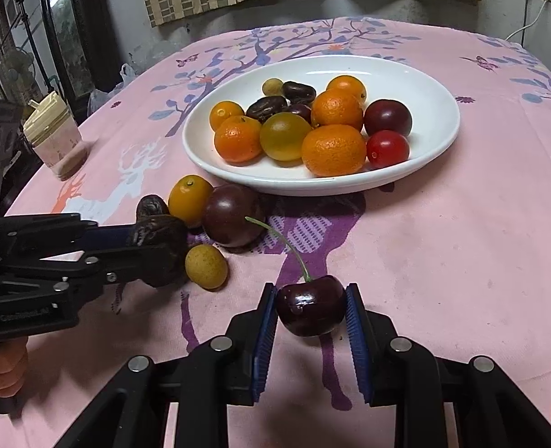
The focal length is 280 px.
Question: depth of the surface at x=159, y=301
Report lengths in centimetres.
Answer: Around 17.2 cm.

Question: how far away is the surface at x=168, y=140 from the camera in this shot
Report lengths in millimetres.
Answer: About 306 mm from the camera.

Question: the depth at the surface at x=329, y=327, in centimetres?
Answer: Close to 11.0 cm.

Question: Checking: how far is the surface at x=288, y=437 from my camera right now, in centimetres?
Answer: Approximately 10.4 cm.

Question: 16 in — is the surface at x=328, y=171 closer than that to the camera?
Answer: Yep.

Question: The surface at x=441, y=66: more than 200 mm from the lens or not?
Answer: Yep.

